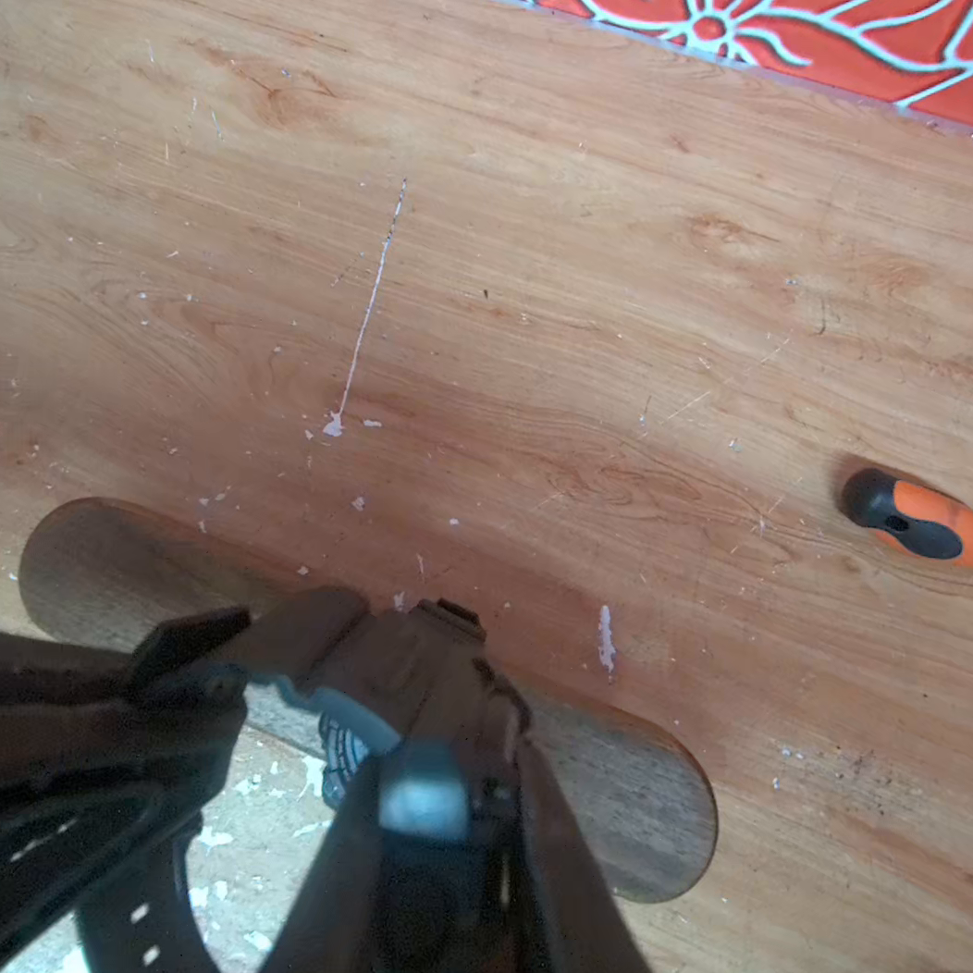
Operator: If we only count the gripper's forward direction, how far is the screwdriver near column 913, row 515 from the fingertips?
Robot: 19.3 cm
Operator: Is the screwdriver near column 913, row 515 left or right of the robot hand?
Robot: right
